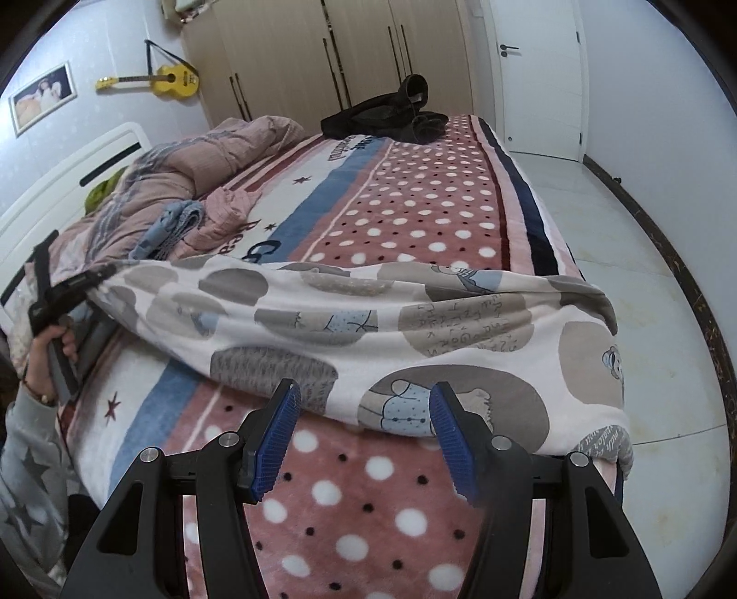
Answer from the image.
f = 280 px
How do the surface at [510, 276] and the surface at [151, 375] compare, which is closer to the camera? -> the surface at [510, 276]
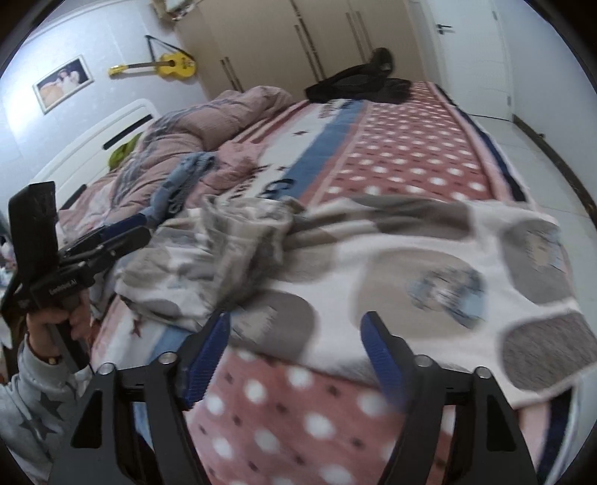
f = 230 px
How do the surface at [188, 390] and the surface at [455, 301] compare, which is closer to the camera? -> the surface at [188, 390]
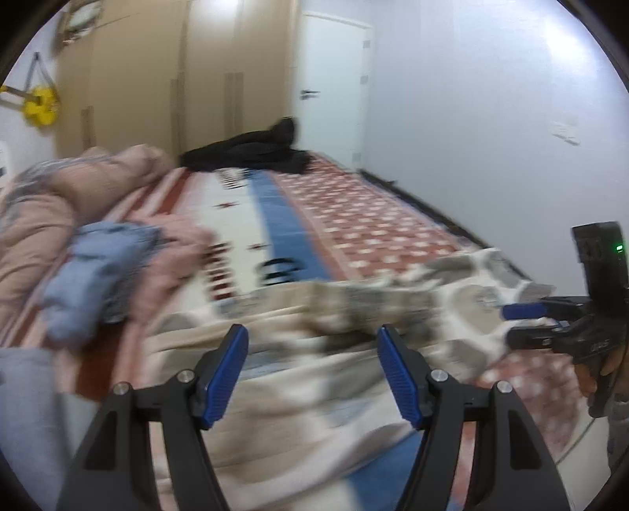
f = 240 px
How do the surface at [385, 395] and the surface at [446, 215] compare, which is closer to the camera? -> the surface at [385, 395]
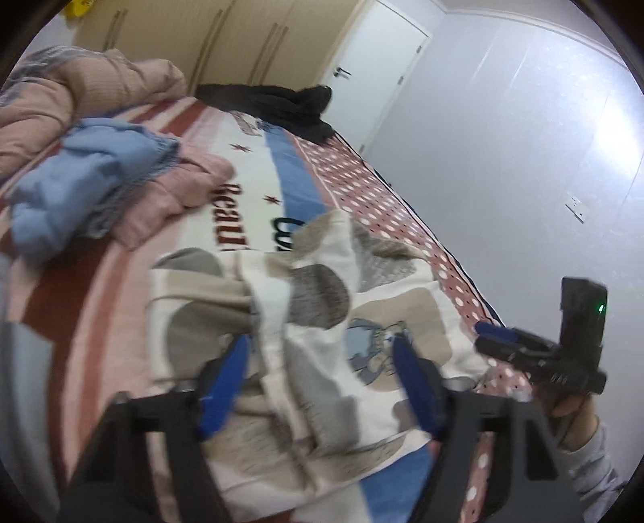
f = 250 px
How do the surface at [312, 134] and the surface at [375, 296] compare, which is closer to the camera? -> the surface at [375, 296]
